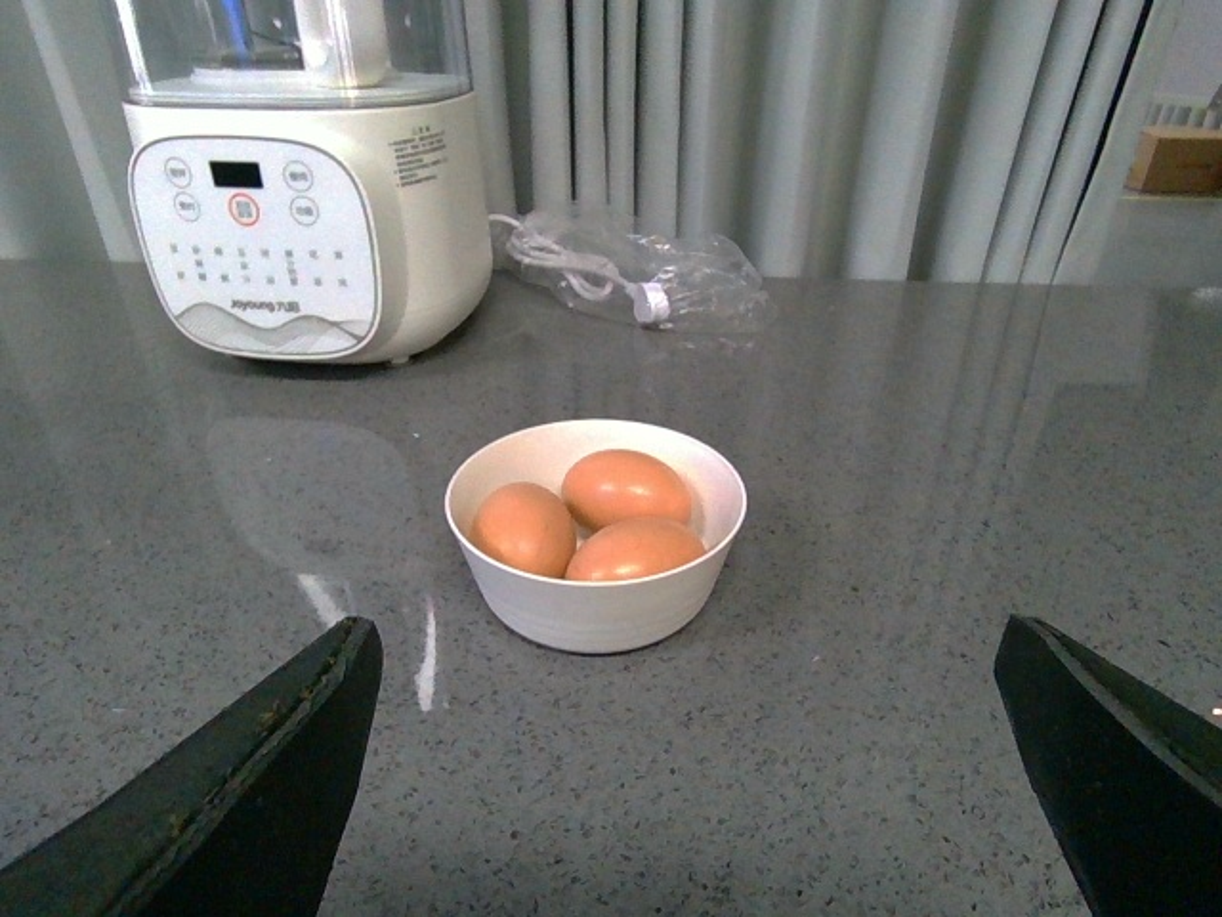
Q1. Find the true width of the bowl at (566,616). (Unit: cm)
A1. That'd be about 10.8 centimeters.

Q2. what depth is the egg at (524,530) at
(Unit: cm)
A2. Approximately 29.1 centimeters.

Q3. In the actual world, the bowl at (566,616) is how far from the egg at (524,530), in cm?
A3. Around 4.0 centimeters, point to point.

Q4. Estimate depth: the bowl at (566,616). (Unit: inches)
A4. Roughly 10.6 inches.

